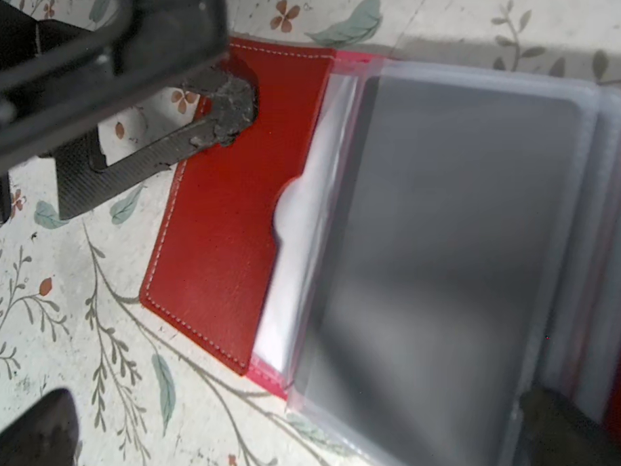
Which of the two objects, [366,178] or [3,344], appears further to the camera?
[3,344]

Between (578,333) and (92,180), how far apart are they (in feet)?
0.496

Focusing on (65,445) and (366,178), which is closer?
(65,445)

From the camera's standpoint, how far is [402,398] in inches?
4.56

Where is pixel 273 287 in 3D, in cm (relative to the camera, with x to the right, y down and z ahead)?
(-1.2, 1.5, 14.8)

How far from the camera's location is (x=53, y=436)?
88 millimetres

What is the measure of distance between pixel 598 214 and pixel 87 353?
0.670 feet

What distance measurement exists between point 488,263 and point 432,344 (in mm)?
22

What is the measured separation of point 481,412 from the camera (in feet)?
0.350

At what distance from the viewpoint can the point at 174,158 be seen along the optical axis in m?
0.157

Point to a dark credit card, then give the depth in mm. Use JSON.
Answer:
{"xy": [436, 252], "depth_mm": 111}

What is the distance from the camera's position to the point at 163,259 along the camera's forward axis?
187 mm

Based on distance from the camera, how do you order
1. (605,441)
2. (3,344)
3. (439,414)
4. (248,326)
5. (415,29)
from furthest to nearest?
(3,344) → (248,326) → (415,29) → (439,414) → (605,441)

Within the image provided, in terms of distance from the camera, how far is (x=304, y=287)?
5.33 inches

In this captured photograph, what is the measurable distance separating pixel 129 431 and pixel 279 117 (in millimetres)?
134

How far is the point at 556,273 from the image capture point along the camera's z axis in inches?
3.91

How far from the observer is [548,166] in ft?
0.321

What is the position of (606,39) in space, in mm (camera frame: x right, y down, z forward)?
(74, -46, 109)
